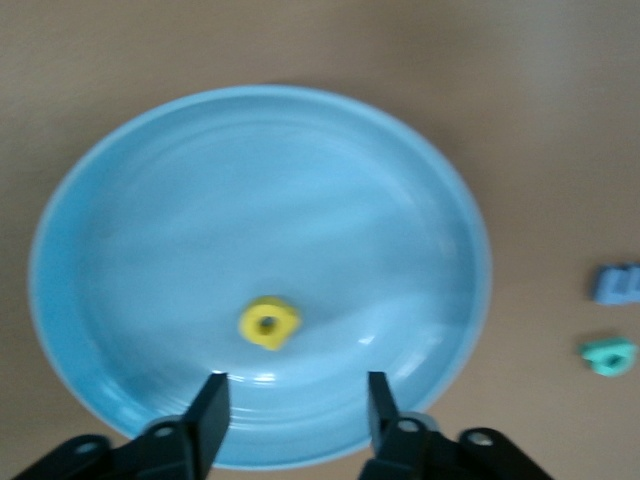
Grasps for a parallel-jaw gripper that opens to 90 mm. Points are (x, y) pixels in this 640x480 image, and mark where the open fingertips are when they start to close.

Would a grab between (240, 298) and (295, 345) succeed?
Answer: No

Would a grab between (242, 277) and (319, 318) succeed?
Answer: No

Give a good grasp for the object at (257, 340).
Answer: [[228, 325], [309, 320]]

